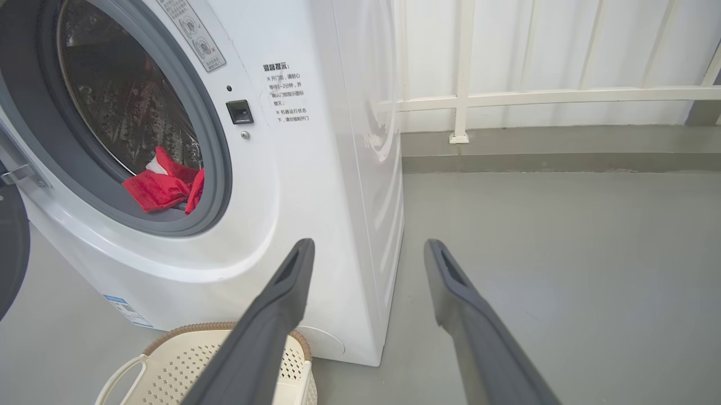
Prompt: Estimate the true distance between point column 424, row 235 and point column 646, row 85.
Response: It comes to 0.775m.

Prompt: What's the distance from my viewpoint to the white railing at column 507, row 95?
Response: Its depth is about 0.795m.

